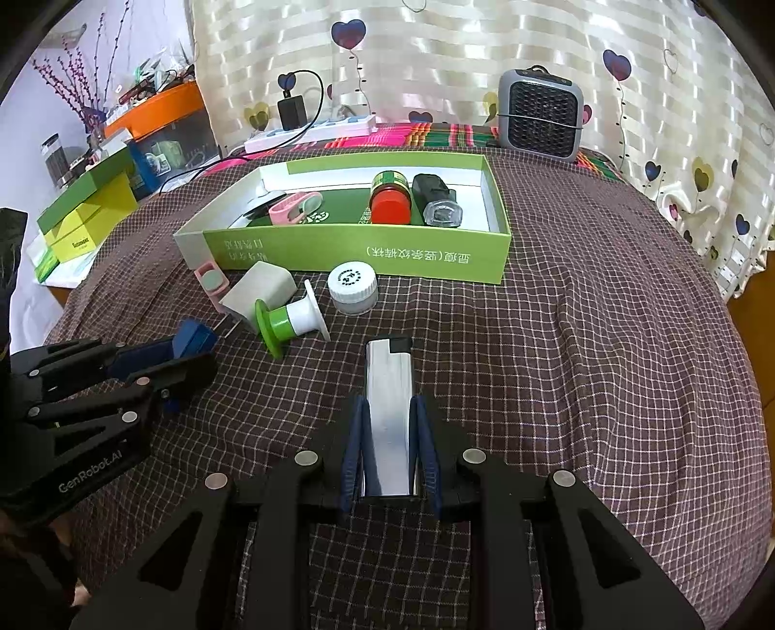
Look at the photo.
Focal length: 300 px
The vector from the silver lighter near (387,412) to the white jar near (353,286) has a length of 3 inches.
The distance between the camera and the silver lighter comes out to 4 inches.
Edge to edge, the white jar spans 1 inch.
